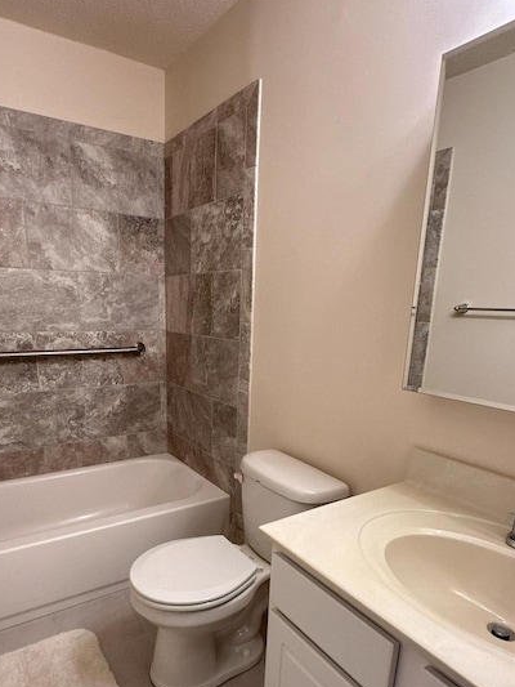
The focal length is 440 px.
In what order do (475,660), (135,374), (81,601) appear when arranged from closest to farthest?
1. (475,660)
2. (81,601)
3. (135,374)

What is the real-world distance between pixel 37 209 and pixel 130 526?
1599 mm

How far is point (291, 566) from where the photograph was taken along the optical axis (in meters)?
0.91

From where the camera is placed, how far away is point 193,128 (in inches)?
90.6

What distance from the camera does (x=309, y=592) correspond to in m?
0.85

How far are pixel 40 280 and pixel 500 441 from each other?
211 centimetres

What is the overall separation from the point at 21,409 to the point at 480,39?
88.9 inches

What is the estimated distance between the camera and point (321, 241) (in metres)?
1.58

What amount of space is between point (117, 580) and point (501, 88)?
85.6 inches

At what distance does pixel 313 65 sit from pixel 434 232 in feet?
2.59

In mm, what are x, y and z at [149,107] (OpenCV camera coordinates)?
(-588, -1205, 2542)

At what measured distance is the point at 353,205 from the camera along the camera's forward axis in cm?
147

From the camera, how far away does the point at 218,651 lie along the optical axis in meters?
1.46

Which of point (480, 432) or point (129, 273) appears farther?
point (129, 273)

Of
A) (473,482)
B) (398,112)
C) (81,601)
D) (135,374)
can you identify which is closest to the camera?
(473,482)

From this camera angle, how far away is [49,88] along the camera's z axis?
2.24m

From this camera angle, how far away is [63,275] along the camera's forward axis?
2.29m

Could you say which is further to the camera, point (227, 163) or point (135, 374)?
point (135, 374)

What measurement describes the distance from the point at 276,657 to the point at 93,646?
1.01m

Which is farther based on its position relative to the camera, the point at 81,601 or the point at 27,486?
the point at 27,486

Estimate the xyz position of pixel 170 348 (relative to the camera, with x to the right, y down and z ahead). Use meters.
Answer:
(-0.52, 0.06, 2.57)

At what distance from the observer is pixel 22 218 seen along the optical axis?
217 cm

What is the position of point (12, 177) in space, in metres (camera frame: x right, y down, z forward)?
(-1.17, -0.75, 2.16)
